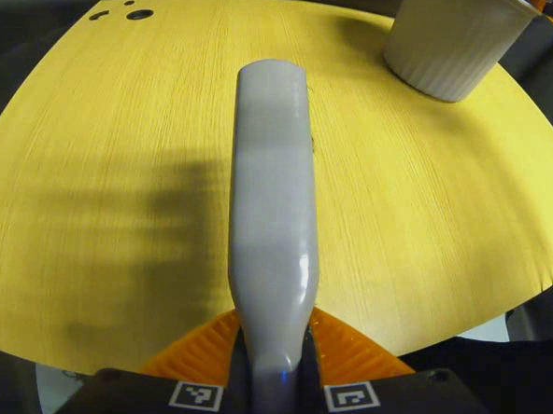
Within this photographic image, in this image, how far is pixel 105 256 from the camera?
0.718 ft

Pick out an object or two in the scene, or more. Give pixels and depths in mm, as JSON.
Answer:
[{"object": "yellow desktop", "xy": [99, 207], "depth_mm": 238}, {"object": "white ribbed garbage bin", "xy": [455, 30], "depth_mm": 277}, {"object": "grey broom", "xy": [273, 207], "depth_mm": 113}]

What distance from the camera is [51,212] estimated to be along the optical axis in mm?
225

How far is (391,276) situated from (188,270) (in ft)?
0.582

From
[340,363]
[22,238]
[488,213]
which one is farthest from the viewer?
[488,213]

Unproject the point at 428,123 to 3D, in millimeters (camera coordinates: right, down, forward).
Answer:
(216, -129, 367)

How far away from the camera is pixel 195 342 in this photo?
0.358 feet

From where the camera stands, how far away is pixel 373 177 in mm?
304

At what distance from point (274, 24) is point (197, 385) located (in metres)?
0.554

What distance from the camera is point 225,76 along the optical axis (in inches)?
13.47

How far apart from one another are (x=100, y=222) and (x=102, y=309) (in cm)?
8.6

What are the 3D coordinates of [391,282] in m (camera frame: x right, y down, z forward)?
(0.104, 0.080, 0.251)

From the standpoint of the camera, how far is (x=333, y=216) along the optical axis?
275 millimetres

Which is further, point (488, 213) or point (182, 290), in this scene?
point (488, 213)

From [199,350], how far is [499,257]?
0.342m

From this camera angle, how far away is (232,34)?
0.396 meters

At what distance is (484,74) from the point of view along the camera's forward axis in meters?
0.344

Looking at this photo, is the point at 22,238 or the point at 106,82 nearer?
the point at 22,238
